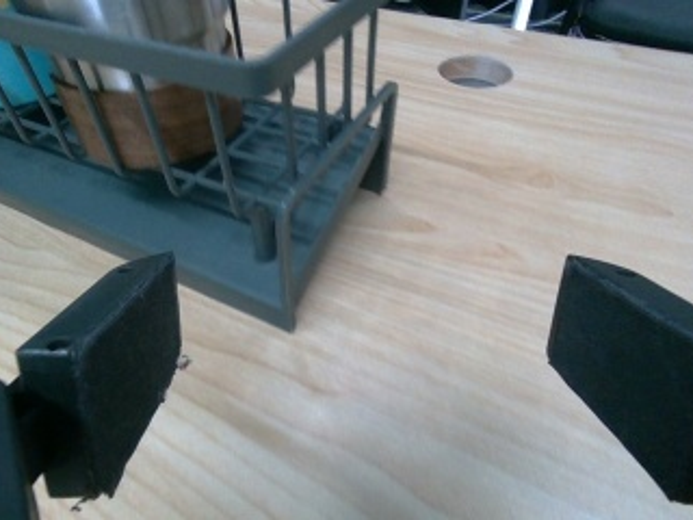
Prompt: Is the point at [24, 159] farther from the camera than the point at [369, 466], or is it the other way around?
[1] the point at [369, 466] [2] the point at [24, 159]
Response: 2

Prompt: Along the camera's viewing axis, how much farther is the point at [416, 178] than the point at [265, 414]?
[1] 88 mm [2] 189 mm
Response: 1

Prompt: Say which is nearer to the lens: the point at [631, 250] or the point at [642, 167].
[1] the point at [642, 167] [2] the point at [631, 250]
Response: 2

Prompt: Guess how far the point at [397, 408] is from the lens.
[1] 102 mm [2] 159 mm [3] 66 mm
Response: 2

